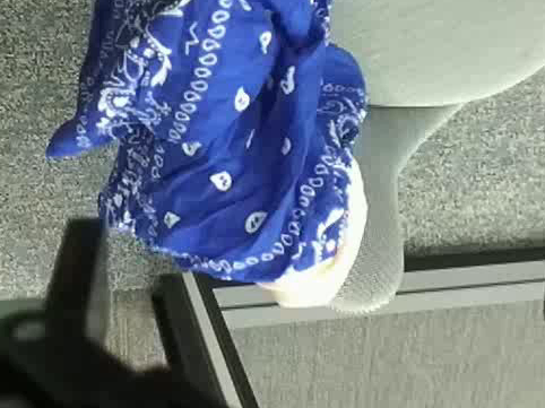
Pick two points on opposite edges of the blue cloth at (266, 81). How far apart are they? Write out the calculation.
Real size ≈ 21.4 cm
Opposite edges: (87, 52), (365, 98)
Apparent size = sqrt((365 - 87)^2 + (98 - 52)^2) = 282 px
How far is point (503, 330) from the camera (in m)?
1.64
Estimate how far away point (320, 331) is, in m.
1.60
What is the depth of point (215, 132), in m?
0.52
